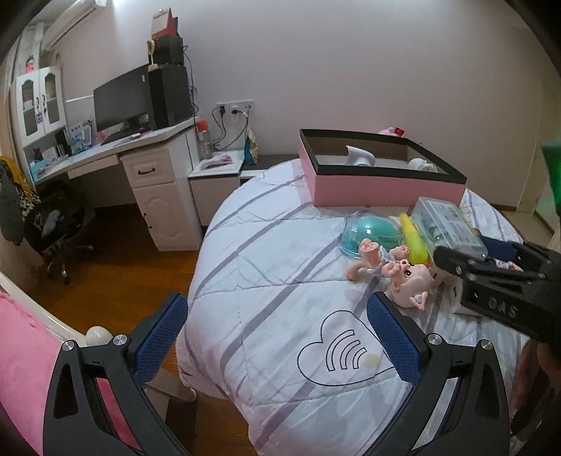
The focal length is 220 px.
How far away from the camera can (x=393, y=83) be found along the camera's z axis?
105.8 cm

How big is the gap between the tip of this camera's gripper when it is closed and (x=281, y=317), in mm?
41

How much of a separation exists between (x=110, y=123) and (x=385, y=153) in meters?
1.662

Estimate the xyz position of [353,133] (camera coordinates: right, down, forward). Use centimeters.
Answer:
(17.8, -22.4, 43.7)

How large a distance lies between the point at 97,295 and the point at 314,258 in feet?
4.675

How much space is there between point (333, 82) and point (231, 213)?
1313 mm

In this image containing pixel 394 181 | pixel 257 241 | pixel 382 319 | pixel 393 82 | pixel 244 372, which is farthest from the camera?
pixel 393 82

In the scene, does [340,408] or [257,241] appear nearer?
[340,408]

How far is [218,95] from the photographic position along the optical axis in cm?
116.9

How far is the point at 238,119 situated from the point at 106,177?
4.581ft

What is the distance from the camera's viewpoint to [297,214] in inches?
10.62

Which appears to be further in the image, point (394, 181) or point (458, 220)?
point (394, 181)

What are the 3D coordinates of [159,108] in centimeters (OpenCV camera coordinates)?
(-62.5, -66.2, 90.6)

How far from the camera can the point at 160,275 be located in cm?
112.6

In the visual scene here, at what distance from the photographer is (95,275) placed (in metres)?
1.094

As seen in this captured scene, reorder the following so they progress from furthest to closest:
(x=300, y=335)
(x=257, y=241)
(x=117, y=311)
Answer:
(x=117, y=311)
(x=257, y=241)
(x=300, y=335)

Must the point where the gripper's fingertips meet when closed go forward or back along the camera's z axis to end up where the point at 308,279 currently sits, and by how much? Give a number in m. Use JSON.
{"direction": "forward", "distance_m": 0.055}

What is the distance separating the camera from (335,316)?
0.154 metres

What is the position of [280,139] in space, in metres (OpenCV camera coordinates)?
(0.036, -0.616, 1.360)

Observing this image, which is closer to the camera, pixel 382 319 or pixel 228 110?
pixel 382 319

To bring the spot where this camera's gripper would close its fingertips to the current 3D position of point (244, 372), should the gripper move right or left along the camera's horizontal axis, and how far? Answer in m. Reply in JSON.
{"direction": "left", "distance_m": 0.021}

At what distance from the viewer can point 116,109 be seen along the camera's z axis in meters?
1.005

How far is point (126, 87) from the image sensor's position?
92.4 centimetres

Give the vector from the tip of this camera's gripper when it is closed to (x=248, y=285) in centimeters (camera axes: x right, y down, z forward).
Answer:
(-2.3, 1.3, 5.3)

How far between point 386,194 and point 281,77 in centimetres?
123.1

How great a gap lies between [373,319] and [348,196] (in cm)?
21.1

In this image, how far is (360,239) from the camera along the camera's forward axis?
0.202 metres
